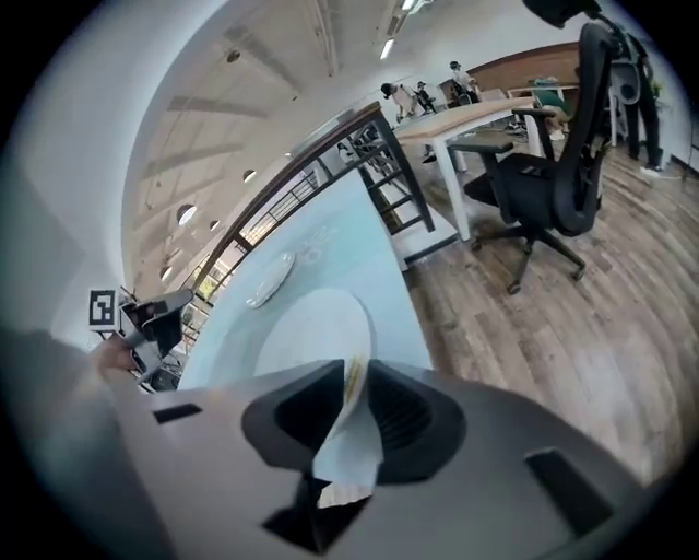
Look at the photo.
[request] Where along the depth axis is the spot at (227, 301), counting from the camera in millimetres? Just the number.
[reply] 575
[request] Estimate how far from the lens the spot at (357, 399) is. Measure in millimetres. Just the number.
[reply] 104
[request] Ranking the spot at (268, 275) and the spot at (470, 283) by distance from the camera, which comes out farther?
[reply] spot at (470, 283)
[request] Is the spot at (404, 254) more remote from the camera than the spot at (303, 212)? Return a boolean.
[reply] true
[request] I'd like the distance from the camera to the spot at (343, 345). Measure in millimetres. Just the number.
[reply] 134
